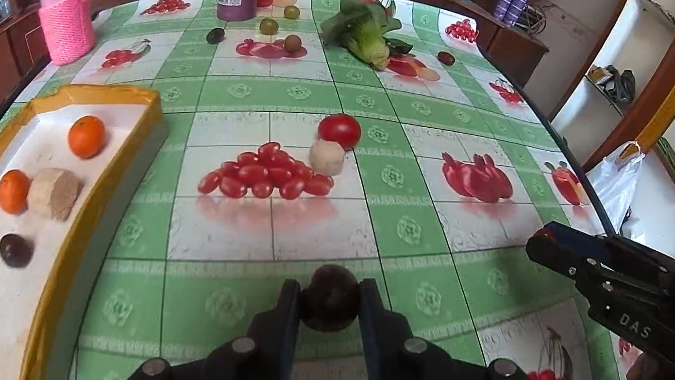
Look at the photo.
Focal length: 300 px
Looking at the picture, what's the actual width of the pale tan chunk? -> 2.6 cm.
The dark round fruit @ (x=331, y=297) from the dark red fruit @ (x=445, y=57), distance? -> 44.0 cm.
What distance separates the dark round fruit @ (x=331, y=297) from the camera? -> 10.8 cm.
